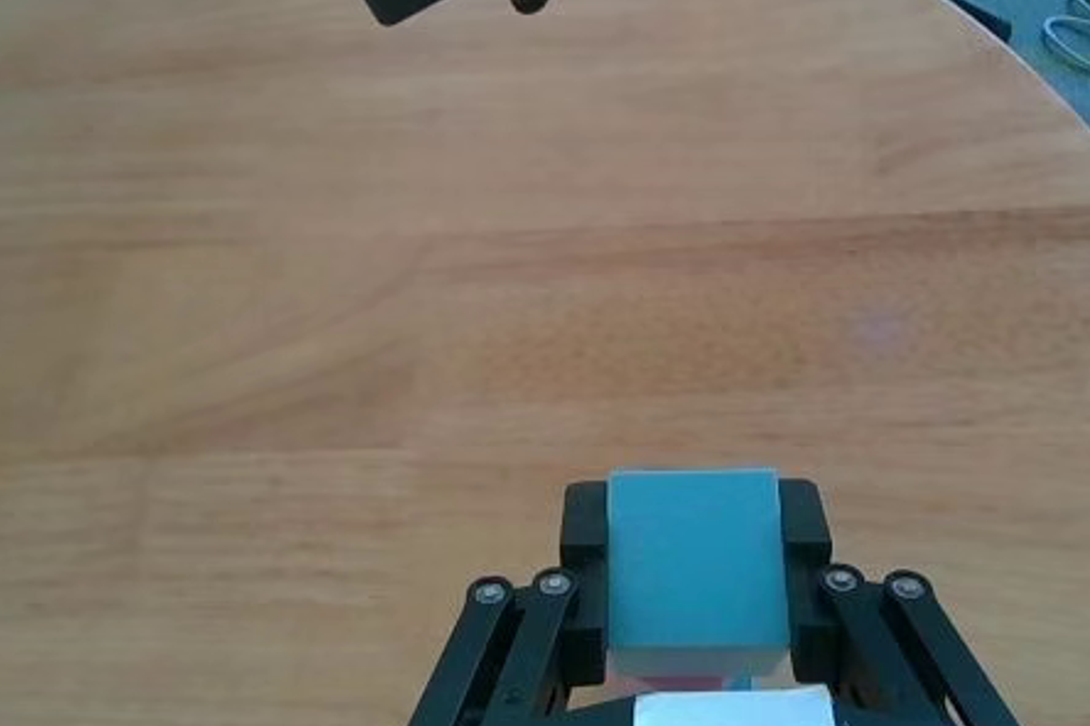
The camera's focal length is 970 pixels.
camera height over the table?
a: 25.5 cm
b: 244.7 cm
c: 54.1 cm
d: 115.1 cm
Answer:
a
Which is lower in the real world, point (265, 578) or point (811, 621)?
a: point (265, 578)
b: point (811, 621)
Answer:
a
